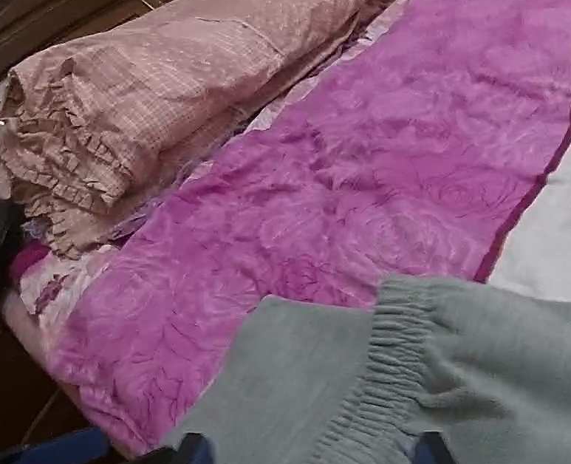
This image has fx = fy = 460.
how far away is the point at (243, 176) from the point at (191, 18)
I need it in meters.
0.445 m.

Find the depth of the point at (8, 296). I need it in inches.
26.2 in.

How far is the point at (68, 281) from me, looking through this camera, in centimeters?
50.8 cm.

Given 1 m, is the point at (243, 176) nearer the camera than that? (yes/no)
Yes.

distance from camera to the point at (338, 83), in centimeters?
65.4 cm.

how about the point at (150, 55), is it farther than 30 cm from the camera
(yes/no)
Yes.

